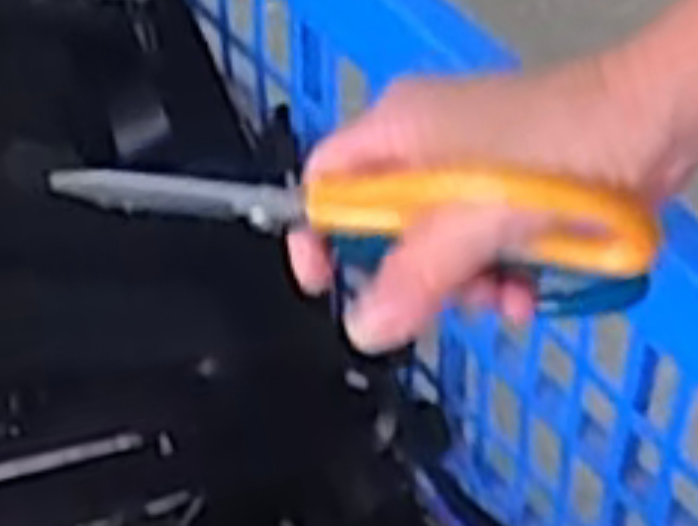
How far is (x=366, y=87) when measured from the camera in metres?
0.799

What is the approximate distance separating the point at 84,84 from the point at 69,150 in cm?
3.2

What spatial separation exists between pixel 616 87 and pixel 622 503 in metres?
0.377

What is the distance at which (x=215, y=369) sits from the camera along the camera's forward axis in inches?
32.05

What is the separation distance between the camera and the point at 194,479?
2.719ft

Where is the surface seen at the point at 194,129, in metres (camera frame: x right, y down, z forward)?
(-0.076, -0.066, 0.854)

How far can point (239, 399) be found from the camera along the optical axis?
82.5cm

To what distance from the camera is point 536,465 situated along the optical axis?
2.876ft

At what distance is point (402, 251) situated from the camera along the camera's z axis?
521 mm

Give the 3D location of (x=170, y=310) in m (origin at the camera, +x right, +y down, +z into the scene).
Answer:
(-0.083, 0.022, 0.809)

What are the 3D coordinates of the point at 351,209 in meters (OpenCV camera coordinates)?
(0.001, -0.016, 0.531)

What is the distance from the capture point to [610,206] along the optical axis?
0.501m

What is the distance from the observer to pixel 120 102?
840mm

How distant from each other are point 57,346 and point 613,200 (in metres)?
0.351

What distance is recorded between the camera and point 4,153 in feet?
2.659

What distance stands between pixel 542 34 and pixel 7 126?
0.668 metres
